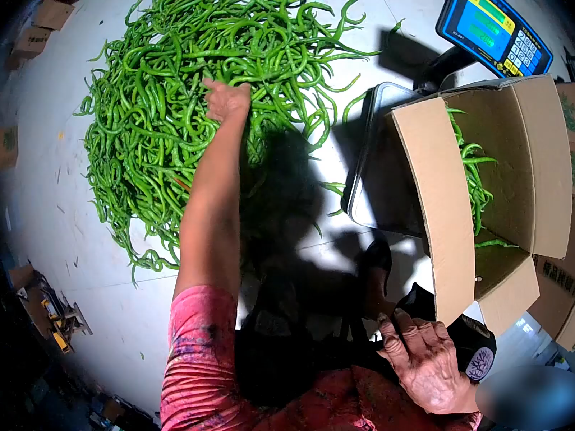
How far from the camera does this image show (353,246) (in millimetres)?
602

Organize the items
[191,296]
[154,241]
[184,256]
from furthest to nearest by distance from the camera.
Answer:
[154,241], [184,256], [191,296]

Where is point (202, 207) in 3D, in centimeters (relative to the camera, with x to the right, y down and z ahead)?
(-9.7, -1.0, 24.1)

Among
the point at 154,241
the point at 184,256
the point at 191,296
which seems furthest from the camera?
the point at 154,241

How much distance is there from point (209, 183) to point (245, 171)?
0.968 ft

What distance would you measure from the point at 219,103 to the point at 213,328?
1.242 ft

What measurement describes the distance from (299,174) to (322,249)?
0.724ft

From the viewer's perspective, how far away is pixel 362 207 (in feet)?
1.571

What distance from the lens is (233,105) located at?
35.4cm

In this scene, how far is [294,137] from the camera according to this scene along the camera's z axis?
1.683ft

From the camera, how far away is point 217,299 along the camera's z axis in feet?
0.660

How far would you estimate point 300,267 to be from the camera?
628 mm

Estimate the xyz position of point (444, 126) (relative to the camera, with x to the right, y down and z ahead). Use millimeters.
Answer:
(183, -106, 196)

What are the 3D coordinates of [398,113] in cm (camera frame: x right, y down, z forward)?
(10.9, -10.1, 18.2)

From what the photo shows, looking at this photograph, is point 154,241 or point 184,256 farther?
point 154,241

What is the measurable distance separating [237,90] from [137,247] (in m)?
0.634

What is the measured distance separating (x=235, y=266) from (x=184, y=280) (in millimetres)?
63

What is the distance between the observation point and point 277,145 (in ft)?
1.715

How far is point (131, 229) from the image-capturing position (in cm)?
64.8

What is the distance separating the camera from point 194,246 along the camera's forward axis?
8.82 inches

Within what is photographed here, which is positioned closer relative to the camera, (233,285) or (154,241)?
(233,285)

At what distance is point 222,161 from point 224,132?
66 mm
